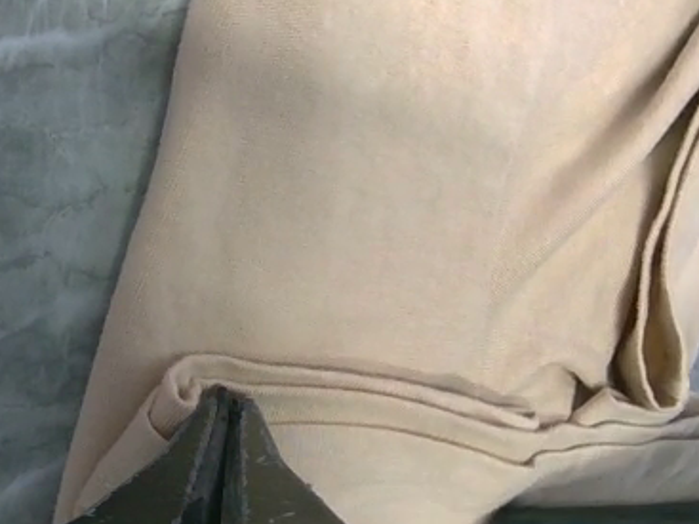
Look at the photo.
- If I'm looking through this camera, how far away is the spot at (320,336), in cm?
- 16.2cm
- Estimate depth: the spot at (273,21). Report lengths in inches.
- 5.4in
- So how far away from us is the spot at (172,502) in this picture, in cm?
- 8.7cm
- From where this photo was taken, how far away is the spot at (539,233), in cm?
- 20.0cm
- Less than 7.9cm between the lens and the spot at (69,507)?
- nope
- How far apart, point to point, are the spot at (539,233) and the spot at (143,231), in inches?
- 4.3in
